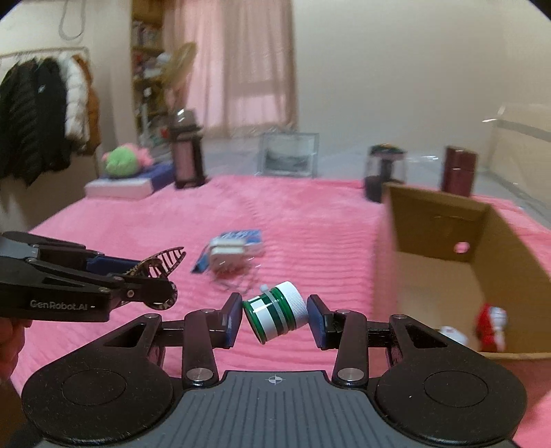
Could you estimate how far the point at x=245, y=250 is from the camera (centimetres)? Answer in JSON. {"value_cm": 42.3}
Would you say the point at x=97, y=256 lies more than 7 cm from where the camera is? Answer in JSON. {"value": true}
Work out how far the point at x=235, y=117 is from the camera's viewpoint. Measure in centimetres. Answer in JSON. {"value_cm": 214.3}
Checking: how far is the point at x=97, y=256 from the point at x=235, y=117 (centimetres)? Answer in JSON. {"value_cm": 226.5}
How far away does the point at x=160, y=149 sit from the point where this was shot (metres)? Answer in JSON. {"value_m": 2.012}
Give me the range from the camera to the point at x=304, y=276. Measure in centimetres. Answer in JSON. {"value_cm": 40.4}
